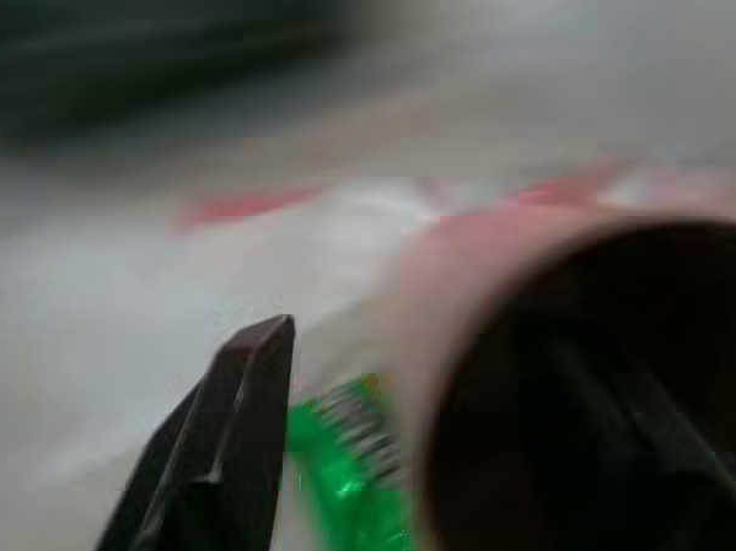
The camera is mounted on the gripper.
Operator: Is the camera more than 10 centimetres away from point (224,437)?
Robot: no
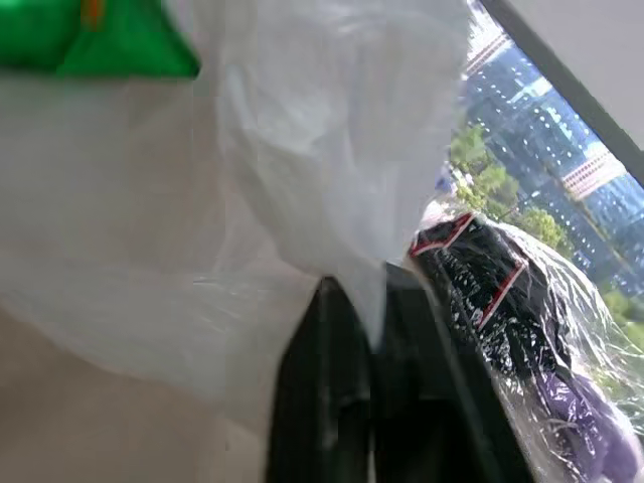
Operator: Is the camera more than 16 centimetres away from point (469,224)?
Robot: yes
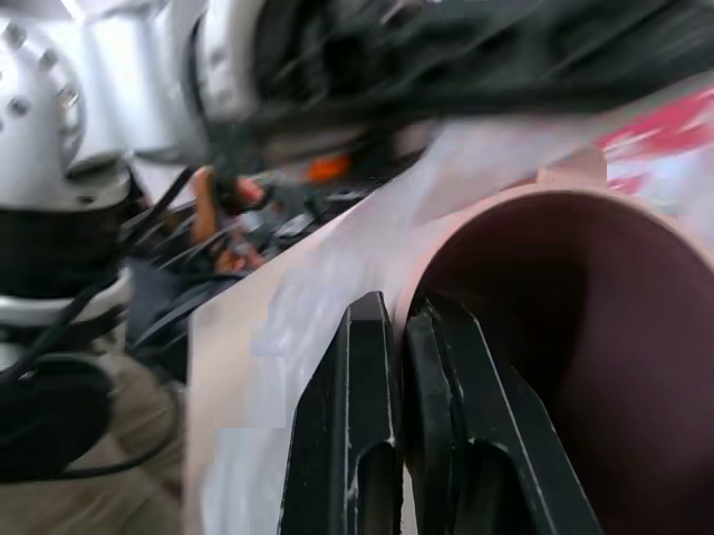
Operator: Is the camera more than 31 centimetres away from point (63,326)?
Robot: no
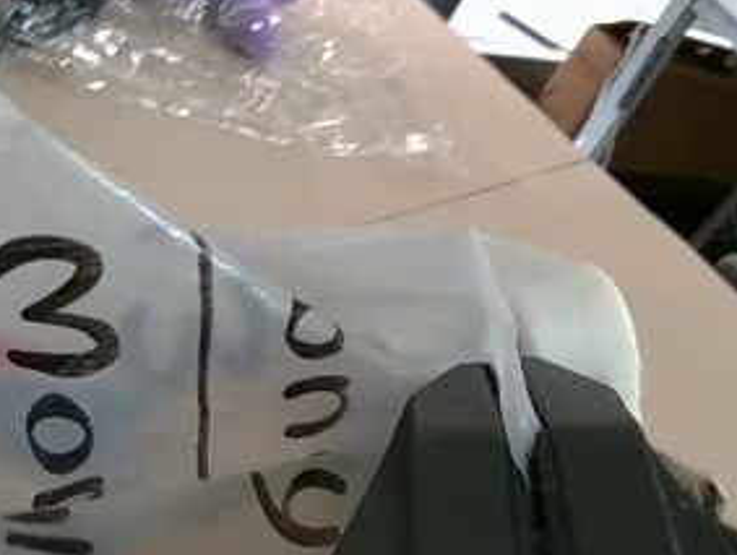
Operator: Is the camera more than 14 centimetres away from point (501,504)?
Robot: no
